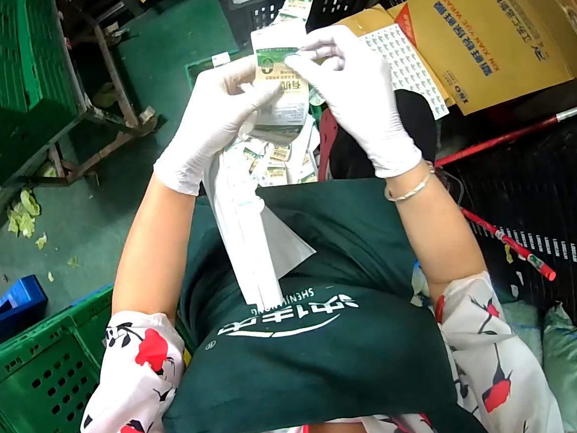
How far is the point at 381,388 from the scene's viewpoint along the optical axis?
0.200 metres

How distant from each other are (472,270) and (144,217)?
38.8cm

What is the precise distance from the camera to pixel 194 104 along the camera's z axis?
0.279 metres

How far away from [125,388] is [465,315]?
330 mm

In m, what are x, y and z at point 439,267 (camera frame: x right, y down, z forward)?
(0.185, 0.060, 0.340)

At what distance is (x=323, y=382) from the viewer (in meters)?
0.206

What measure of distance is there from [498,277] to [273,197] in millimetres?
1106

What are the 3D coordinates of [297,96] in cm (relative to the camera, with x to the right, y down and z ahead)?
(1.1, -12.7, 30.9)

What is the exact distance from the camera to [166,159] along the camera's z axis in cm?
28.8

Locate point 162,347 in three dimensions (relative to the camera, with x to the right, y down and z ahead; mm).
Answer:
(-124, 131, 269)

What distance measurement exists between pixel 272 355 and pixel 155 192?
0.196 meters

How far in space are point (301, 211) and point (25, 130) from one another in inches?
24.36

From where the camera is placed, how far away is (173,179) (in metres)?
0.287

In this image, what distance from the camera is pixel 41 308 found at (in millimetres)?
1093

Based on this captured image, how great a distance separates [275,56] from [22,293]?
5.246 feet

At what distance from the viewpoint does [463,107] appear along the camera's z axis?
2.308 feet

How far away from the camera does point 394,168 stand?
0.918 ft

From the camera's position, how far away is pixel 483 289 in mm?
298
